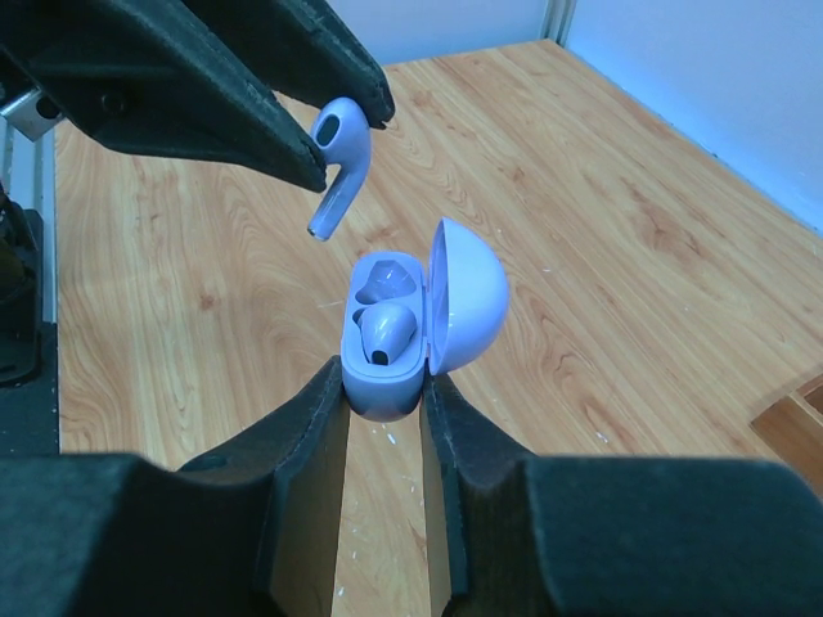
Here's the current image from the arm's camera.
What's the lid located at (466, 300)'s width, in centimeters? 2.0 cm
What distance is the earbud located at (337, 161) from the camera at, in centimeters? 10.9 cm
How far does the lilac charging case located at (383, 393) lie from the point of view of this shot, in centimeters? 11.5 cm
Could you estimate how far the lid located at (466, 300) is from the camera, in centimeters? 11.1 cm
